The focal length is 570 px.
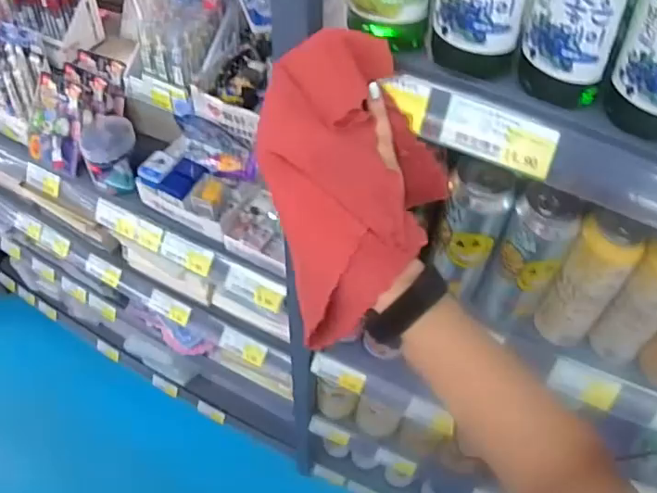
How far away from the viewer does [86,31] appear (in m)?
0.85

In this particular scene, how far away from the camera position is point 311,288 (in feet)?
1.42

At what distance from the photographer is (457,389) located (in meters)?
0.39

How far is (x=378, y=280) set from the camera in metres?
0.40

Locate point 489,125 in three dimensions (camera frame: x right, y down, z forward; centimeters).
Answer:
(11.6, -8.4, 39.1)

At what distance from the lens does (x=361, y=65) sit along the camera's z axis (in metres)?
0.39

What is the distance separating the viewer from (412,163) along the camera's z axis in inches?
16.93

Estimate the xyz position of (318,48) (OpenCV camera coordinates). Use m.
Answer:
(-0.006, -0.140, 0.388)

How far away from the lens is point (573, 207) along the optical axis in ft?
1.55

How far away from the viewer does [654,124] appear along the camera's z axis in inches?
14.29

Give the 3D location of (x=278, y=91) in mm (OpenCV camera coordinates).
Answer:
(-35, -110, 396)

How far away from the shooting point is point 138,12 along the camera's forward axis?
2.415 ft

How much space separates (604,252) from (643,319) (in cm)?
10.0
